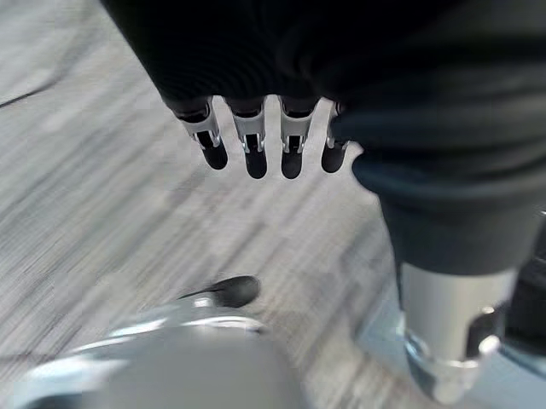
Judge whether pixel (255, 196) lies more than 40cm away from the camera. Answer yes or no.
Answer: Yes.
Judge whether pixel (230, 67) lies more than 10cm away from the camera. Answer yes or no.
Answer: No.
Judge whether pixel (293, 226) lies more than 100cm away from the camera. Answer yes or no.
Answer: No.
